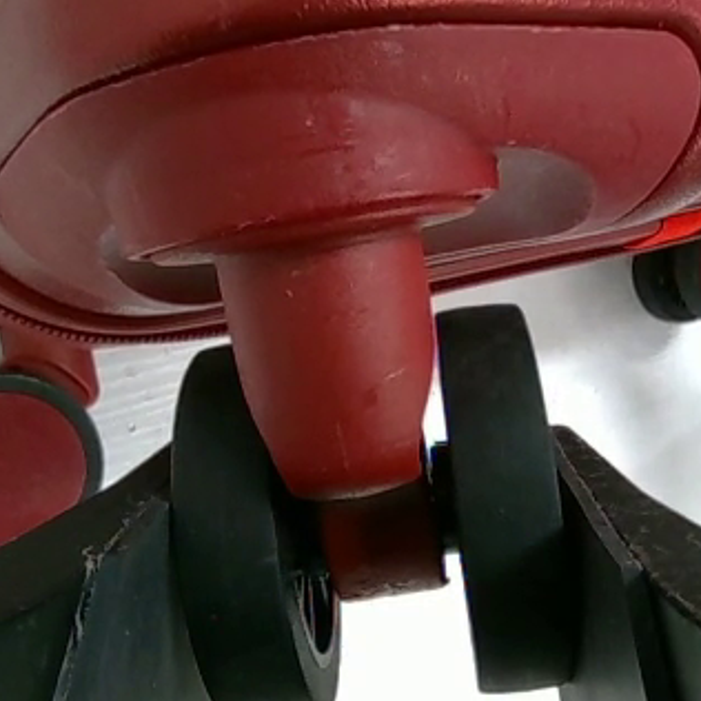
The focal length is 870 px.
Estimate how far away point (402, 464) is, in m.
0.093
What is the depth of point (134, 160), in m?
0.078
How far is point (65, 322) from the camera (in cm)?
14.1
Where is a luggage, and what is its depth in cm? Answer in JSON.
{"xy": [269, 72], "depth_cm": 7.2}
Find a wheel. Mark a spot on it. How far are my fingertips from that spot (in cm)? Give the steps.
Where the fingertips would meet: pixel (391, 440), depth ~ 14.9 cm
Wheel: pixel (258, 600), depth ~ 9.9 cm
Forward = object depth - fingertip depth = 9.9 - 14.9 = -5.0 cm
Right of the fingertips ~ -1.3 cm
Down from the fingertips ~ 1.3 cm
Straight-line distance = sqrt(forward**2 + right**2 + down**2) = sqrt((-5.0)**2 + (-1.3)**2 + 1.3**2) = 5.3 cm
